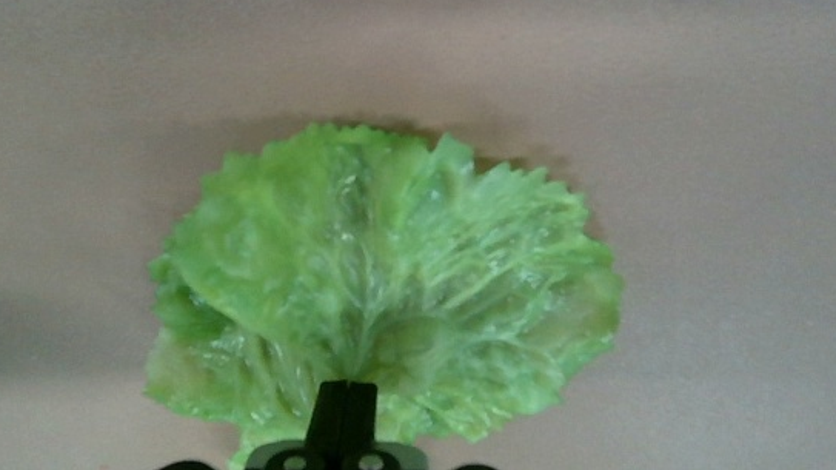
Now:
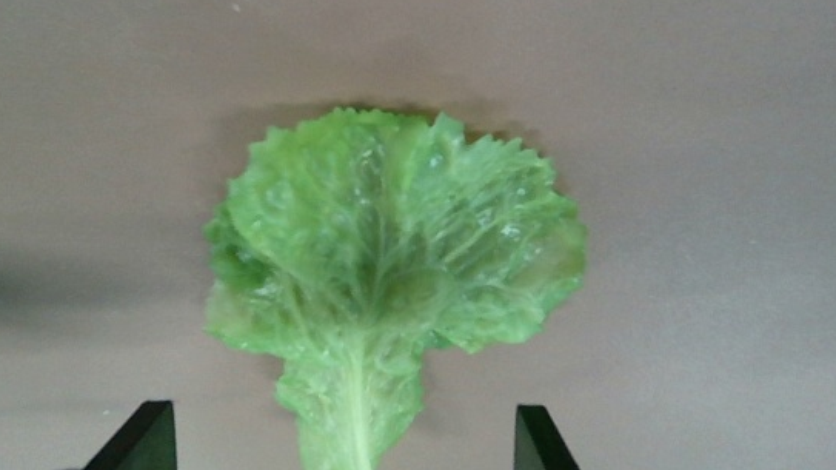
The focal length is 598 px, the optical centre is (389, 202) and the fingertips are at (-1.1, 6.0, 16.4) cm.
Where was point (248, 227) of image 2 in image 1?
[202, 282]
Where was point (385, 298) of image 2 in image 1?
[373, 351]
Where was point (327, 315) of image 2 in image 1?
[300, 373]
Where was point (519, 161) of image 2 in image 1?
[543, 195]
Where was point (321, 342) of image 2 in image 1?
[292, 407]
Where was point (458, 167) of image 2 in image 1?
[465, 201]
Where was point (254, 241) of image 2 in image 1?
[210, 297]
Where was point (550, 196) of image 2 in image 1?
[579, 239]
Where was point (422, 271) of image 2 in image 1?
[418, 319]
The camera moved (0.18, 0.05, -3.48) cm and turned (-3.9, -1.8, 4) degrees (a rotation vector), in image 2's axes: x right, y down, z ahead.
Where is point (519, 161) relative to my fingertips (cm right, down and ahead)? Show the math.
Same point in image 1: (543, 195)
Lens distortion: small
Without the rotation = (543, 195) rotated by (3.9, 1.8, -4) degrees = (562, 142)
Parallax in x = 562 - 519 = 43 px
Pixels from centre = 562 - 389 = 173 px
Depth = (focal length * move right - pixels from centre * move ahead) / parallax = (598 * 0.18 - 173 * (-3.48)) / 43 = (107.64 - (-602.04)) / 43 = 709.68 / 43 = 16.5 cm
Right of the camera = (x - centre x) * depth / focal length = (519 - 389) * 16.5 / 598 = 3.6 cm
Down from the camera = (y - centre y) * depth / focal length = (161 - 202) * 16.5 / 598 = -1.1 cm
Offset = (right, down, depth) - fingertips = (3.6, -1.1, 16.5) - (-1.1, 6.0, 16.4) = (4.7, -7.1, 0.1) cm
Would closing now pinch that exact spot? no
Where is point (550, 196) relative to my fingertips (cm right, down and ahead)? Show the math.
Same point in image 1: (579, 239)
Lens distortion: small
Without the rotation = (579, 239) rotated by (3.9, 1.8, -4) degrees = (600, 184)
Parallax in x = 600 - 550 = 50 px
Pixels from centre = 600 - 389 = 211 px
Depth = (focal length * move right - pixels from centre * move ahead) / parallax = (598 * 0.18 - 211 * (-3.48)) / 50 = (107.64 - (-734.28)) / 50 = 841.92 / 50 = 16.8 cm
Right of the camera = (x - centre x) * depth / focal length = (550 - 389) * 16.8 / 598 = 4.5 cm
Down from the camera = (y - centre y) * depth / focal length = (196 - 202) * 16.8 / 598 = -0.2 cm
Offset = (right, down, depth) - fingertips = (4.5, -0.2, 16.8) - (-1.1, 6.0, 16.4) = (5.6, -6.2, 0.4) cm
Would closing now pinch that exact spot? no
